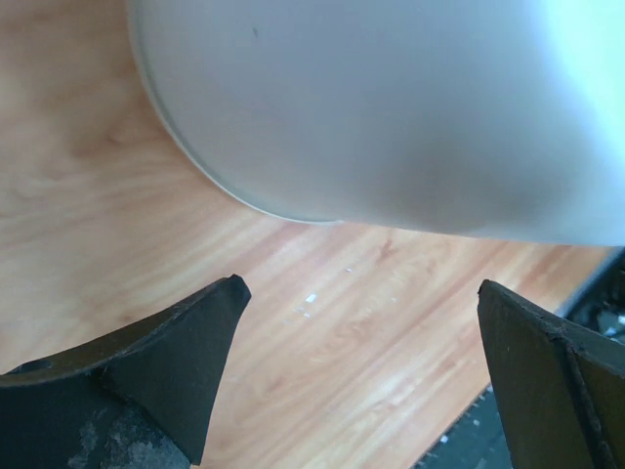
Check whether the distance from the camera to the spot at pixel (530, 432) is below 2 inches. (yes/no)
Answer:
No.
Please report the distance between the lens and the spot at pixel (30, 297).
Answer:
Approx. 256 millimetres.
